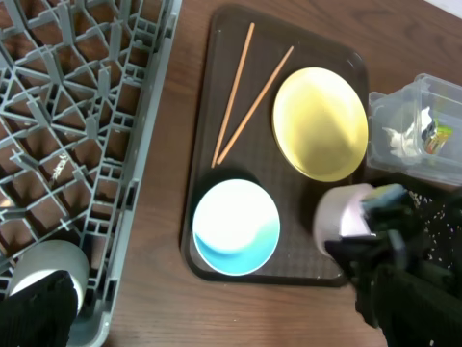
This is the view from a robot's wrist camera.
The dish rack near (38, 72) sits 37.7 centimeters from the gripper's fingertips.
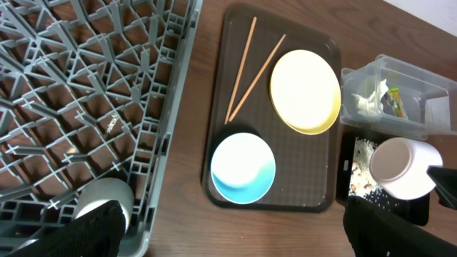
The dish rack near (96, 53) sits 37.7 centimeters from the gripper's fingertips.
